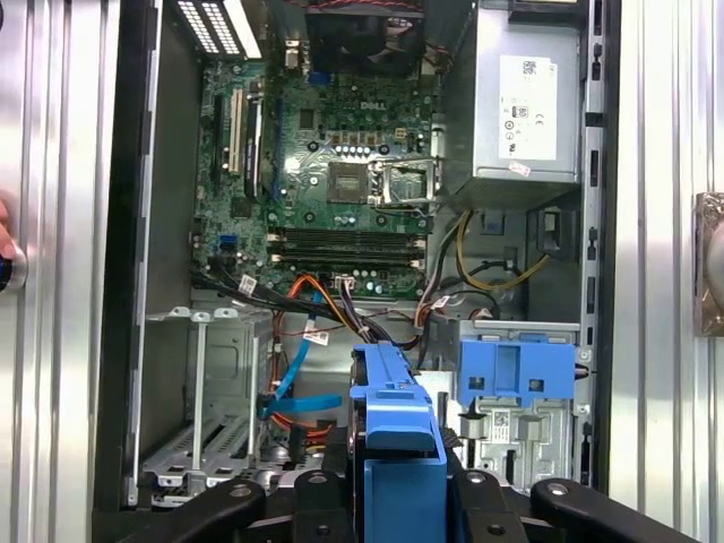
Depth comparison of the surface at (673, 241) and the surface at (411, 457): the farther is the surface at (673, 241).
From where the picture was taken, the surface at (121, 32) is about 31 cm away.
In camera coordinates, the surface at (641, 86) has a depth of 50 cm.
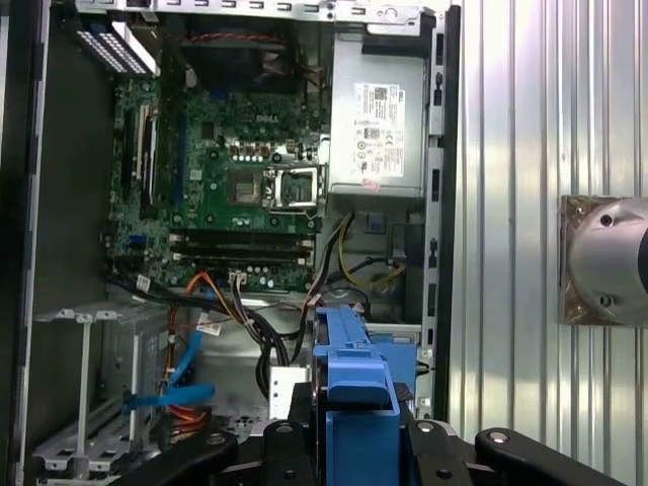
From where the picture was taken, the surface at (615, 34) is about 50 cm away.
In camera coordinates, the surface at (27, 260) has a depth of 31 cm.
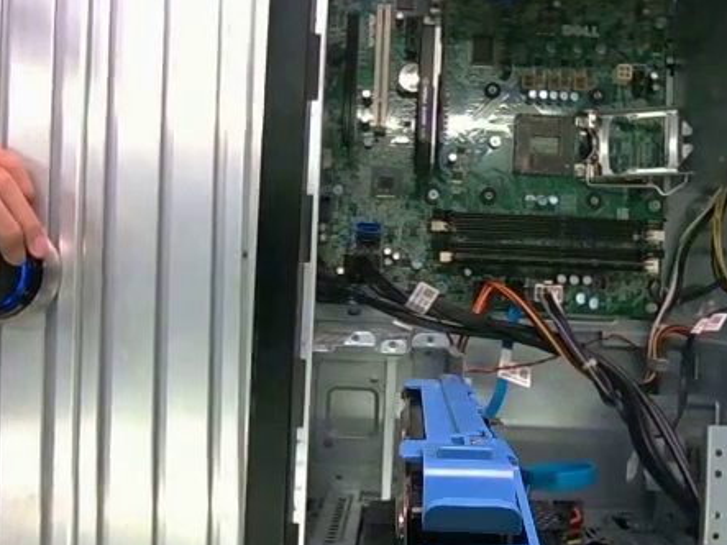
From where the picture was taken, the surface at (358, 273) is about 41 cm away.
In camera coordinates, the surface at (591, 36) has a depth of 45 cm.
